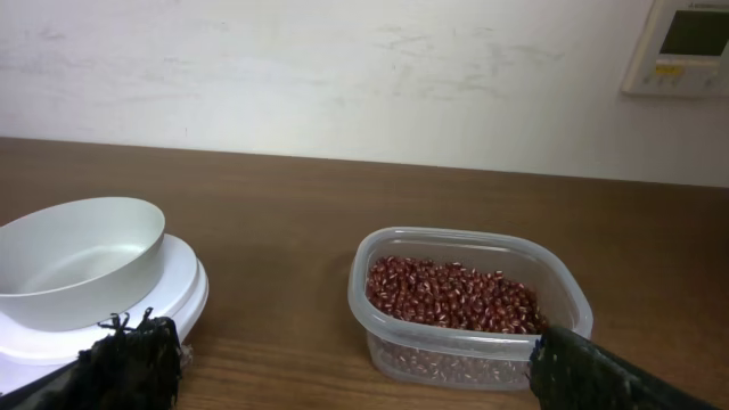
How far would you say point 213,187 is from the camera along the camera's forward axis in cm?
52.6

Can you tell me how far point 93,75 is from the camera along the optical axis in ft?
1.942

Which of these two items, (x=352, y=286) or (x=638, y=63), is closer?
(x=352, y=286)

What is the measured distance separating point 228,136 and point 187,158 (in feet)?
0.249

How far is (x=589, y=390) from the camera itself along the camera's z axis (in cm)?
7.3

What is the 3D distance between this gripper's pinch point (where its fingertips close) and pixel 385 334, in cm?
13.8

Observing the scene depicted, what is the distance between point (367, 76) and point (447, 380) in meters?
0.440

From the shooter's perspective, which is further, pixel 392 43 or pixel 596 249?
pixel 392 43

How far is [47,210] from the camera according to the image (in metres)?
0.294

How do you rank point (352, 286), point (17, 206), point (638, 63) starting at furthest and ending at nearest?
point (638, 63), point (17, 206), point (352, 286)

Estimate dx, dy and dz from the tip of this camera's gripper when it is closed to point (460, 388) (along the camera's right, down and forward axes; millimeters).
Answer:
(72, 99, 172)

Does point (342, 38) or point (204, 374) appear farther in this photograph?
point (342, 38)

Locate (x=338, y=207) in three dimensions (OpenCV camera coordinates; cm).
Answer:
(-3.0, 0.4, 48.9)

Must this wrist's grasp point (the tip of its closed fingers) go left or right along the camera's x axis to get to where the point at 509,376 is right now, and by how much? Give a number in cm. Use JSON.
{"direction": "right", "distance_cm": 10.0}

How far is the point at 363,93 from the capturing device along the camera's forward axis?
0.572 meters

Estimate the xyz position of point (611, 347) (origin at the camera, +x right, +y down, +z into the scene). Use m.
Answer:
(0.209, 0.120, 0.307)

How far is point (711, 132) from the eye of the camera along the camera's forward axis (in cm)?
55.4

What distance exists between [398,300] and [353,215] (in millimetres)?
212

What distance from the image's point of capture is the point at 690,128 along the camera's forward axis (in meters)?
0.553

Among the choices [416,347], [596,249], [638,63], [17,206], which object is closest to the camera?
[416,347]

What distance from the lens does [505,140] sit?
588 mm

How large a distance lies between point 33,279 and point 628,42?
71.8 centimetres

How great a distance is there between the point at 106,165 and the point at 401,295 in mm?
533

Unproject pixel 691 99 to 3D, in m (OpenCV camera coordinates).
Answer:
(0.480, -0.152, 0.532)

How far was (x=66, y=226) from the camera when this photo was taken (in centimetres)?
30.5

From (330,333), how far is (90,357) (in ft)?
0.830

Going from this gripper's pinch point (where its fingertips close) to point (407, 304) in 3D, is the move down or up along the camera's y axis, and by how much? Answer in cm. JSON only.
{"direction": "down", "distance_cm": 3.8}
